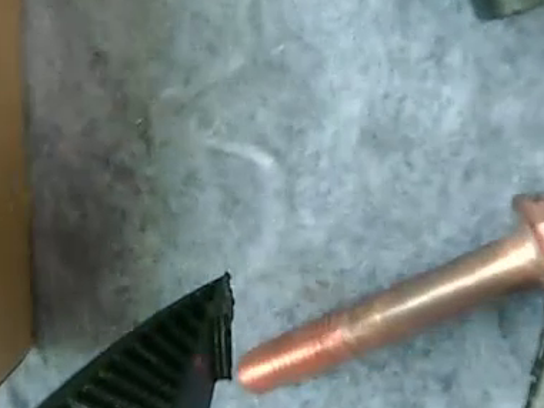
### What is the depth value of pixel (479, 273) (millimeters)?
117mm or so.

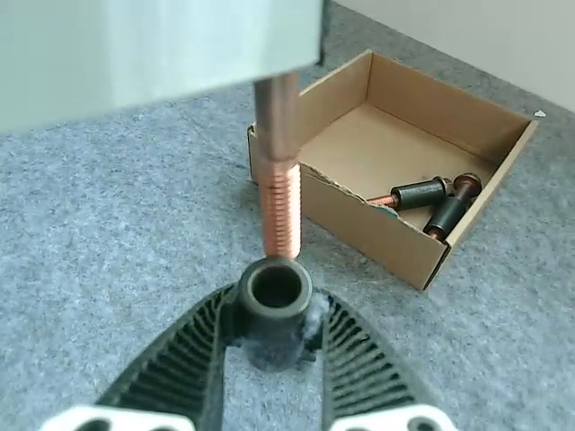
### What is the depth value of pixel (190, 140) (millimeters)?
339mm or so.

